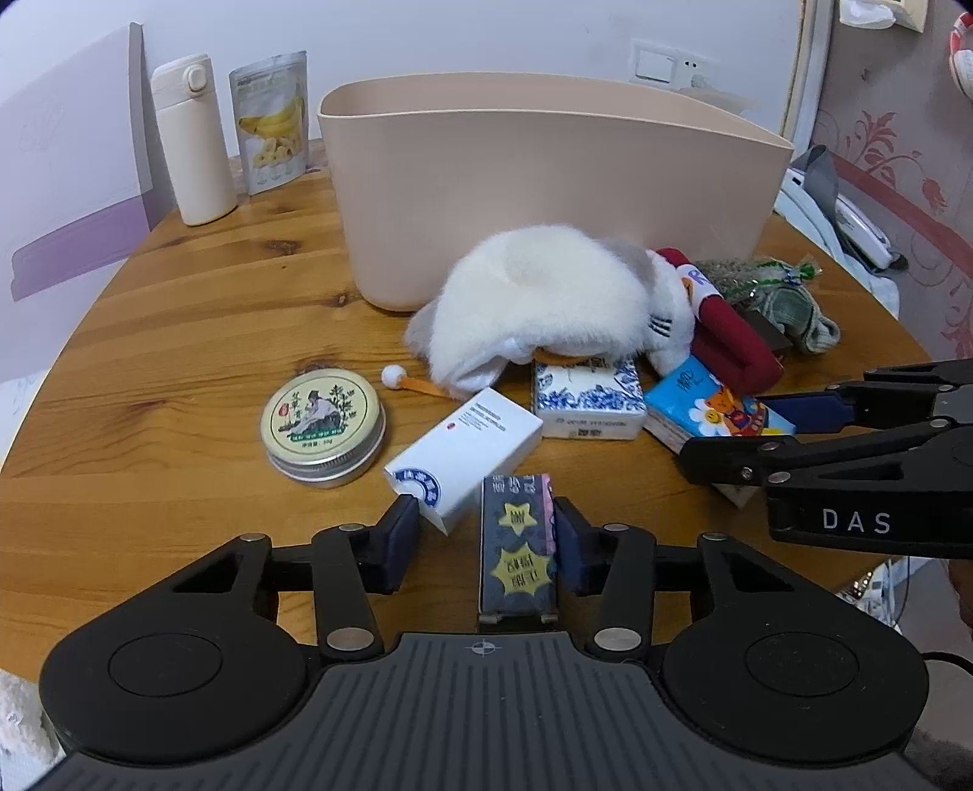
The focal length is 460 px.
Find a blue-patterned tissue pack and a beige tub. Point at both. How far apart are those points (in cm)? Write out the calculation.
Blue-patterned tissue pack: pixel (593, 399), depth: about 18.4 cm
Beige tub: pixel (437, 163), depth: about 18.3 cm
Gap in the image plane: about 12.4 cm
Depth gap = 18.4 - 18.3 = 0.1 cm
Straight-line distance = sqrt(gap in the image plane^2 + depth gap^2) = sqrt(12.4^2 + 0.1^2) = 12.4 cm
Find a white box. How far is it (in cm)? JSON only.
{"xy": [488, 435], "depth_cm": 18.0}
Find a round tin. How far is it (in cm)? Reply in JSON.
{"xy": [322, 426], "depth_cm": 17.4}
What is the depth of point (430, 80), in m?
0.306
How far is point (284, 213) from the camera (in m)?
0.380
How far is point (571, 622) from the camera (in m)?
0.137
